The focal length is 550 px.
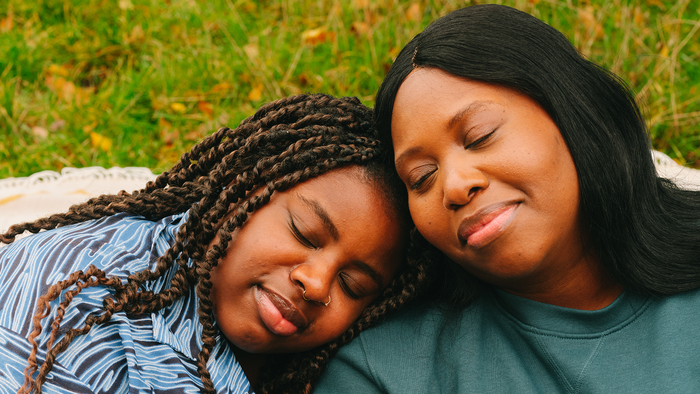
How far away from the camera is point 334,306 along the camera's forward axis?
6.97 feet

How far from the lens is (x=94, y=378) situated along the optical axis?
1926 mm

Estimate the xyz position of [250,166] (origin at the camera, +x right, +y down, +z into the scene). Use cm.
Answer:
(-41, -13, 226)

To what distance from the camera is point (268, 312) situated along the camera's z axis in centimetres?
203

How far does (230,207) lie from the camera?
87.2 inches

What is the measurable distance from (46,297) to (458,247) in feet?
4.73

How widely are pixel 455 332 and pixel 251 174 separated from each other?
3.46ft

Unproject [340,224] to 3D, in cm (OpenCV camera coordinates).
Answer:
(-4, 10, 208)

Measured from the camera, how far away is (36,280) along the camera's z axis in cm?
199

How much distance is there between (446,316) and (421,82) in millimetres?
990

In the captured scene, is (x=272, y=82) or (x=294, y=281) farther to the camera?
(x=272, y=82)

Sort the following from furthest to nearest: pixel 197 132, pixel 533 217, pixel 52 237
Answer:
pixel 197 132 → pixel 52 237 → pixel 533 217

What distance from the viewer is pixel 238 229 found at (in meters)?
2.13

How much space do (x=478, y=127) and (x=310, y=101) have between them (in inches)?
34.3

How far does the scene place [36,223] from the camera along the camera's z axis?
240 centimetres

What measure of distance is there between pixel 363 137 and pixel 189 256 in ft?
2.86

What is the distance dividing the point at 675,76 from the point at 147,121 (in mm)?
3660

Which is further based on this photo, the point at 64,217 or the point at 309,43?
the point at 309,43

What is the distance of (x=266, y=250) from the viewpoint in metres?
2.04

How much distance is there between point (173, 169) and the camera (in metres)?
2.50

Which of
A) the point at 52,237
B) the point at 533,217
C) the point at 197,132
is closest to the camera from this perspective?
the point at 533,217

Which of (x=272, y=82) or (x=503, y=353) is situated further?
(x=272, y=82)

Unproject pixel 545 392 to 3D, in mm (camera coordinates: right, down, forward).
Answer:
(722, 722, 2023)
